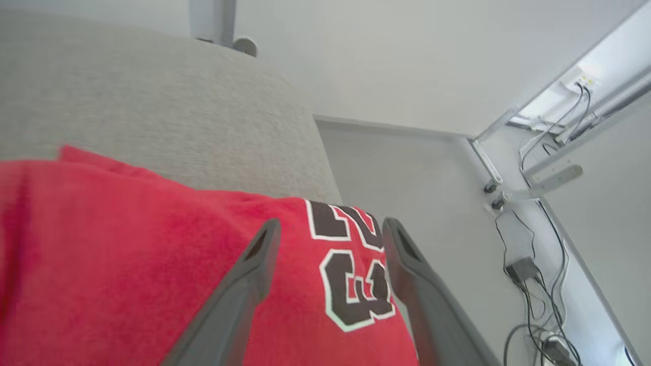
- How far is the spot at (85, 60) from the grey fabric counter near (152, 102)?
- 7.7 centimetres
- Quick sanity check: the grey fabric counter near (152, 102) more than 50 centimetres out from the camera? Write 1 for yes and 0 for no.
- 0
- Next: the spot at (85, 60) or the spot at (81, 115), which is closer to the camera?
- The spot at (81, 115)
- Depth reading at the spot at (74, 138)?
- 17.4 centimetres
